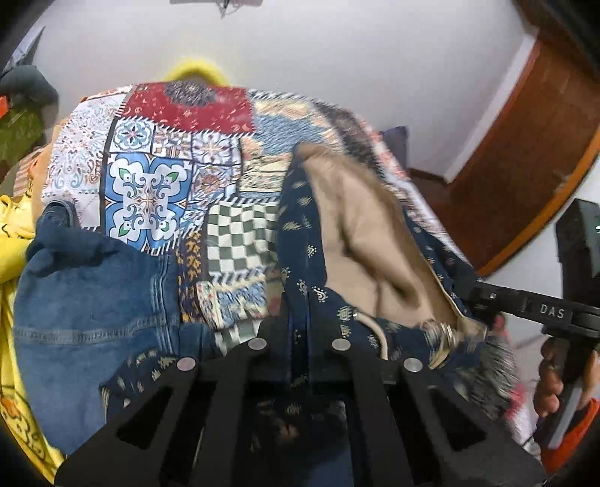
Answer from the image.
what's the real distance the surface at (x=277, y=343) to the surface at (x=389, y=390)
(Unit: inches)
roughly 1.7 inches
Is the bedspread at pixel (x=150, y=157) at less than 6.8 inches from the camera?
no
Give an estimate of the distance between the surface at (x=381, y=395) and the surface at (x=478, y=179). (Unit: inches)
roughly 82.6 inches
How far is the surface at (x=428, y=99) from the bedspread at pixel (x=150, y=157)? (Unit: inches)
roughly 62.5 inches
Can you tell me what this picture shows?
A black gripper is in front of a heap of clothes and fabrics, including a patchwork-patterned cloth, with a pale wall and a brown door behind and a hand holding a black device at the right.
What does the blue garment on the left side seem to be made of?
It seems to be made of denim.
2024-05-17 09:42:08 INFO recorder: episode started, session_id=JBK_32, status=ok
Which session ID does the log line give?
The session ID in the log line is JBK_32.
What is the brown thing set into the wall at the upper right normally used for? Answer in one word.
Entry
